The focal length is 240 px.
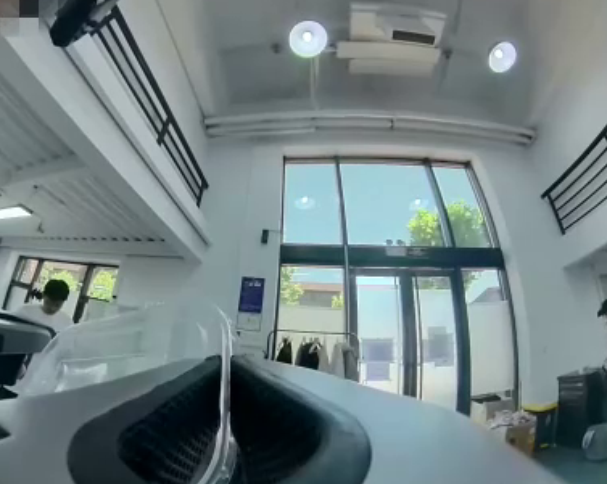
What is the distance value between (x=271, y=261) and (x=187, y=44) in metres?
3.499

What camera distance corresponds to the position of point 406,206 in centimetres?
420.7

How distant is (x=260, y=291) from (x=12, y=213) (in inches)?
133.68

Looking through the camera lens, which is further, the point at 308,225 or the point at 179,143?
the point at 308,225

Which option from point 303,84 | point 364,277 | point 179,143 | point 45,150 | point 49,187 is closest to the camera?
point 45,150

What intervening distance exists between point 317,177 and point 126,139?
10.856 feet

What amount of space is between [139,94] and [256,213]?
227.3cm

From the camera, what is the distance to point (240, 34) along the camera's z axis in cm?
330.3

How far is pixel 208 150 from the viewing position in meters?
4.161

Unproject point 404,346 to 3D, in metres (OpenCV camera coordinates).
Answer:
(1.425, 1.387, 3.247)

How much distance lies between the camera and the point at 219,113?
423.4cm

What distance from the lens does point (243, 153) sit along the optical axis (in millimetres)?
4121

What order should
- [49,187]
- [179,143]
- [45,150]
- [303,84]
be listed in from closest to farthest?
1. [45,150]
2. [49,187]
3. [179,143]
4. [303,84]

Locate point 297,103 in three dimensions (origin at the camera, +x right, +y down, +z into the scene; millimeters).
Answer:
(-14, -2758, 4590)

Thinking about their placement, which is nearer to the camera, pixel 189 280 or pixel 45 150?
pixel 45 150

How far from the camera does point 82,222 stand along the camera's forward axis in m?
2.658

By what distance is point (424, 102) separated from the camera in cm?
458.5

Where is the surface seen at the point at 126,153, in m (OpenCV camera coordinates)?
(-1.355, -0.727, 1.517)

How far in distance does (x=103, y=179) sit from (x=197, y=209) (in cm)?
133.1

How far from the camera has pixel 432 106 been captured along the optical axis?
4523 mm

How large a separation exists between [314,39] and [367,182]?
245.2cm

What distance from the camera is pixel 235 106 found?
14.969 ft

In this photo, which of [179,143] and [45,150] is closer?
[45,150]
